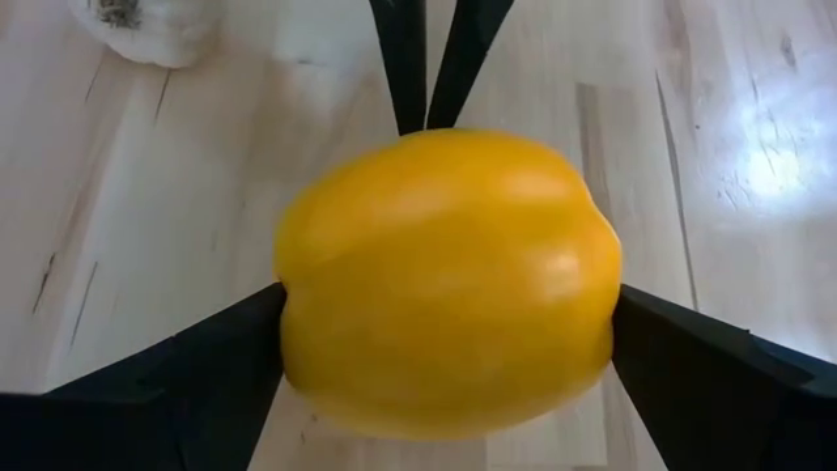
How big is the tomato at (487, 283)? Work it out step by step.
Physical size ≈ 7.3 cm
Edge pixels: (284, 283), (619, 283)
Size in the image = 619 − 284 = 335 px
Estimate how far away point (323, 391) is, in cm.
8.7
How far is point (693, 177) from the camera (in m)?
0.189
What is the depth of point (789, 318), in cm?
17.6
